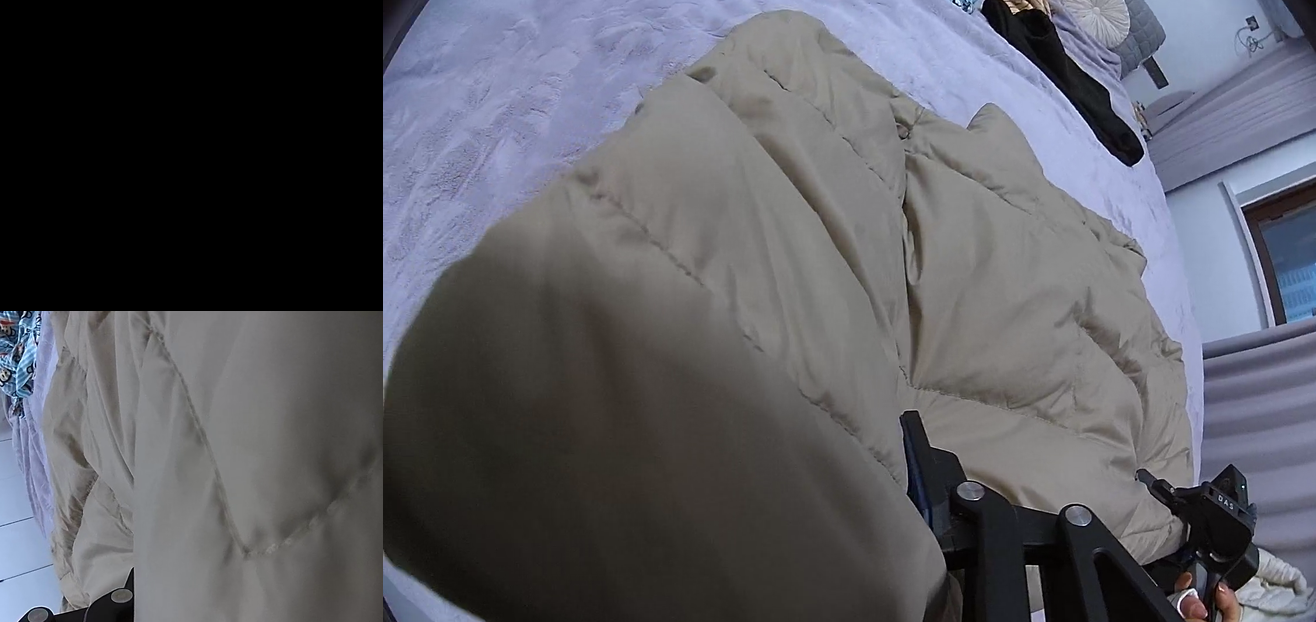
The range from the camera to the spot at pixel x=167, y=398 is 7.3 centimeters.
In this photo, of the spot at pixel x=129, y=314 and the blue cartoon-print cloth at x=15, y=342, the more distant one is the blue cartoon-print cloth at x=15, y=342.
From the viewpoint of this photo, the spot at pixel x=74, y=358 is 16.4 centimeters away.
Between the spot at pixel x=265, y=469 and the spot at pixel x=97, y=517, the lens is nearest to the spot at pixel x=265, y=469.
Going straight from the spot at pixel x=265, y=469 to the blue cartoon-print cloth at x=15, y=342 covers 92.0 centimeters.
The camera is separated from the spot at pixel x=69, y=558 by 22.7 centimeters.
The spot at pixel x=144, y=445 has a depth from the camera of 8.5 centimeters.
